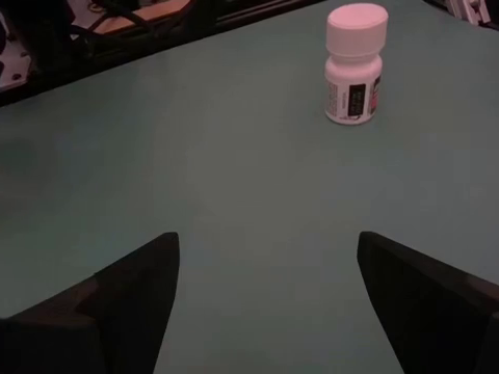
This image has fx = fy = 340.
Fingertips: closer than 10 cm to the white bottle? Reply YES or NO.
Answer:
NO.
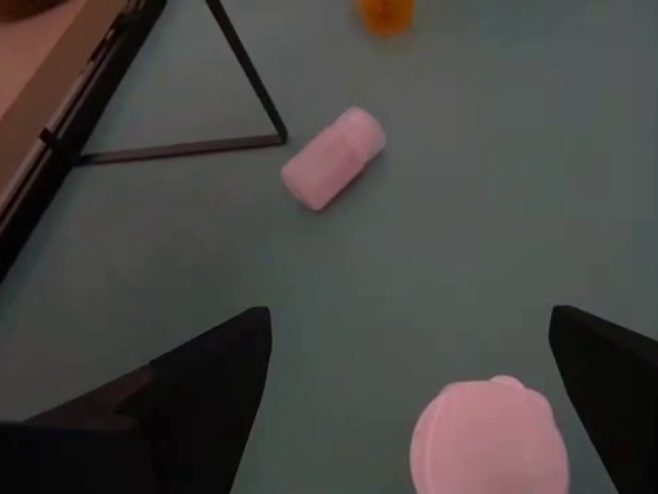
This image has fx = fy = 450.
Fingertips: closer than 1.6 cm to the upright white bottle located at column 491, row 438? Reply YES or NO.
Answer:
NO.
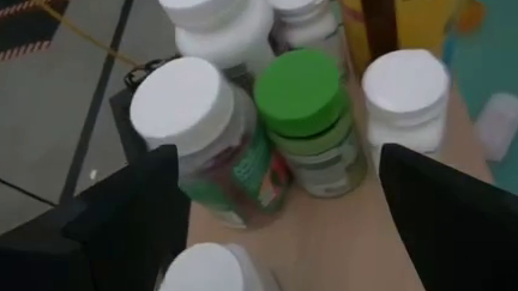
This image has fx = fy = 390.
Fingertips: closer than 4 cm to the lone white bottle located at column 208, row 278? Reply YES or NO.
Answer:
NO.
